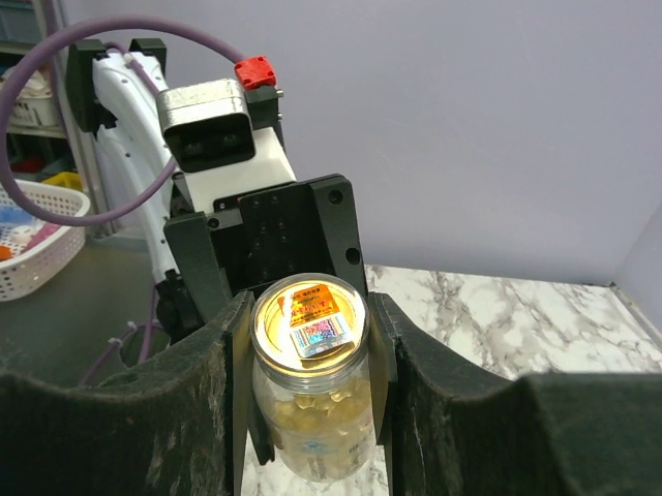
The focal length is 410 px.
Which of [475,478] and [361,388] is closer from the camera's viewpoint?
[475,478]

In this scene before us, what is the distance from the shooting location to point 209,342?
9.5 centimetres

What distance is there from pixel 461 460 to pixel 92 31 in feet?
0.829

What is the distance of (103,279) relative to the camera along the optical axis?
0.673m

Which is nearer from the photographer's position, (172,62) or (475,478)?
(475,478)

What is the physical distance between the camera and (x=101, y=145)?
0.482 m

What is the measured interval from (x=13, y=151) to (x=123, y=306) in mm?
2417

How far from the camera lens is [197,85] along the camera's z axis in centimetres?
19.3

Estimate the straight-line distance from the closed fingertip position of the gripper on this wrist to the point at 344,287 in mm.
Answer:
13

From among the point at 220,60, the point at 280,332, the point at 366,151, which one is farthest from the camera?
the point at 366,151

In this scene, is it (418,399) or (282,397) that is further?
(282,397)

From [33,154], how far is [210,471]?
3047mm

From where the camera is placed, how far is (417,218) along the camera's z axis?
2.544 feet

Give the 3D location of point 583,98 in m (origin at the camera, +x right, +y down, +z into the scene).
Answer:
(0.405, -0.244, 0.649)

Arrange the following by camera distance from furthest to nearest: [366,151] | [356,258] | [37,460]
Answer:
1. [366,151]
2. [356,258]
3. [37,460]

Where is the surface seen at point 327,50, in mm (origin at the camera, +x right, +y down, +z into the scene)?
(-8, -302, 612)

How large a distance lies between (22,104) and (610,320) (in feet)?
8.324

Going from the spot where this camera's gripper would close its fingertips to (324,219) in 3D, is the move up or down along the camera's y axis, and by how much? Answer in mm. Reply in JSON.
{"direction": "up", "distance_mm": 34}

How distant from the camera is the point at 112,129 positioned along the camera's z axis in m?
0.463

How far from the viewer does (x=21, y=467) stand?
1.51 inches

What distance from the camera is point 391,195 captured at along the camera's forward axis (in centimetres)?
74.9

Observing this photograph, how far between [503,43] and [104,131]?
0.564m

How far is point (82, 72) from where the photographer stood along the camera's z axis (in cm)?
41.4

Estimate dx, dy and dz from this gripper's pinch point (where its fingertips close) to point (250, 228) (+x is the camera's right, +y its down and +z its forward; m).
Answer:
(-0.038, -0.030, 0.073)

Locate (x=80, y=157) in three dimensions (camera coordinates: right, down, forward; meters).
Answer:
(-0.430, -0.157, 0.685)

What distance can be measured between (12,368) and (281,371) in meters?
0.574

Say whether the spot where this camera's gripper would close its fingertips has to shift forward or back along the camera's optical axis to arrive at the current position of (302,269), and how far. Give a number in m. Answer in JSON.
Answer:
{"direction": "forward", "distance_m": 0.088}
